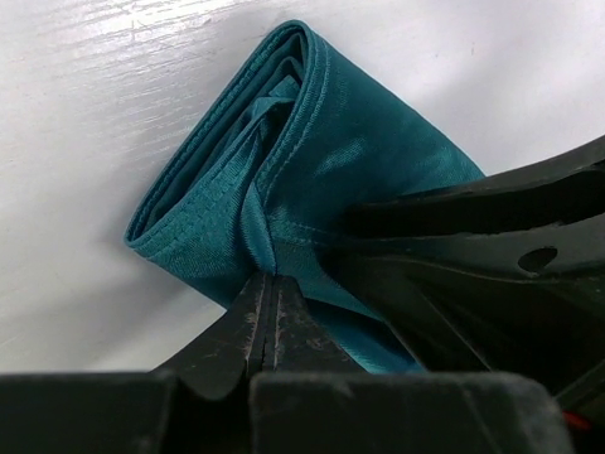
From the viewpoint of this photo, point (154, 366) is 16 centimetres away.
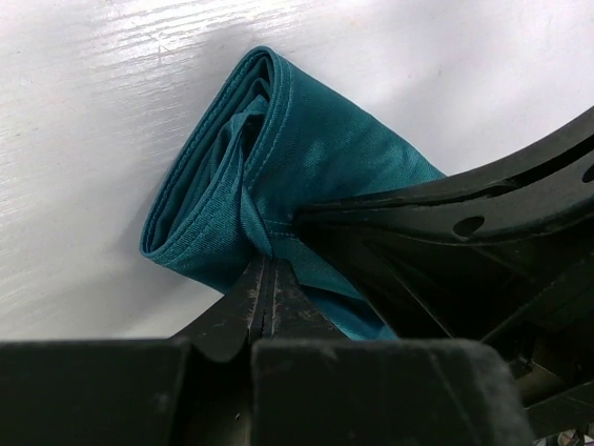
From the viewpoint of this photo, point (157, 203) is 14 centimetres away.
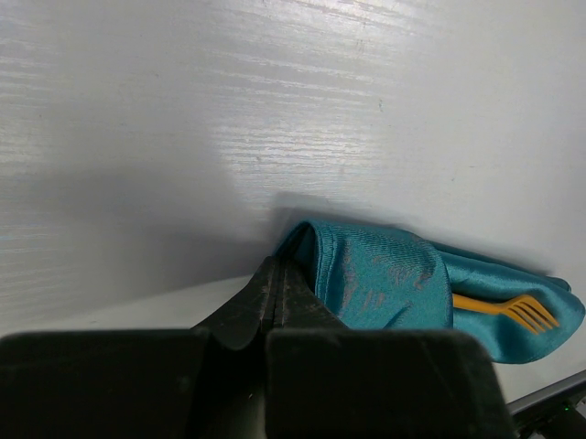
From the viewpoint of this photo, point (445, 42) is 13 centimetres away.
